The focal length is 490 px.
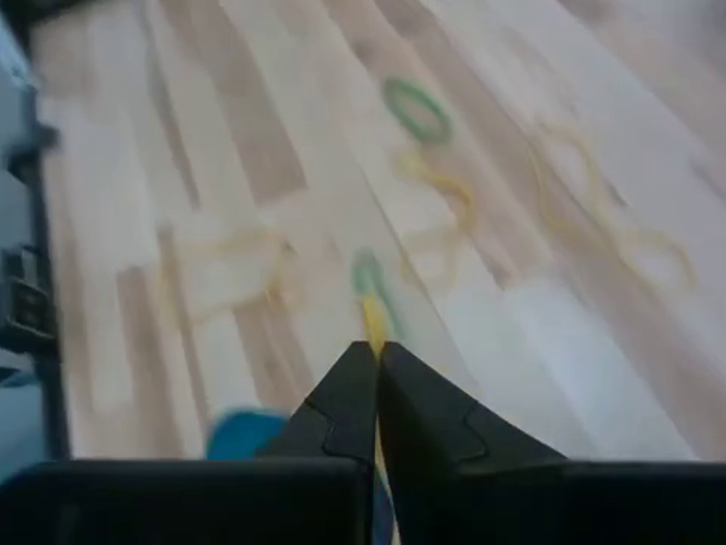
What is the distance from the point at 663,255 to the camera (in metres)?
0.33

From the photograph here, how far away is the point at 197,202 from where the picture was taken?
1.348ft

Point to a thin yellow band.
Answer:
(374,327)

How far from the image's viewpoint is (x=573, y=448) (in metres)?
0.29

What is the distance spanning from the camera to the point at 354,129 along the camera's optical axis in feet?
1.36

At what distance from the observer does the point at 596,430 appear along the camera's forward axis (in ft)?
0.95

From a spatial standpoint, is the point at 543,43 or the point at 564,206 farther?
the point at 543,43

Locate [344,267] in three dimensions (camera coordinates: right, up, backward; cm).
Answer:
(-1.4, 0.4, -36.0)

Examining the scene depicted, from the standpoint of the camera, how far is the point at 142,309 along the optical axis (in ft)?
1.22

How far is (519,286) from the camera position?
333 millimetres

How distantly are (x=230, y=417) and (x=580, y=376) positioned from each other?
8.10 inches

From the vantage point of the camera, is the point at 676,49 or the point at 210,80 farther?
the point at 210,80

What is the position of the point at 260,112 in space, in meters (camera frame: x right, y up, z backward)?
(-0.094, 0.145, -0.443)

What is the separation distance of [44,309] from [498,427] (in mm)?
404

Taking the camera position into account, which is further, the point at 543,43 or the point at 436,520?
the point at 543,43

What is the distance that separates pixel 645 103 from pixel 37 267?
20.06 inches

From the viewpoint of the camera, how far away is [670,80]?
1.256 feet

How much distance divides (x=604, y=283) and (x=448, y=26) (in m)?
0.27
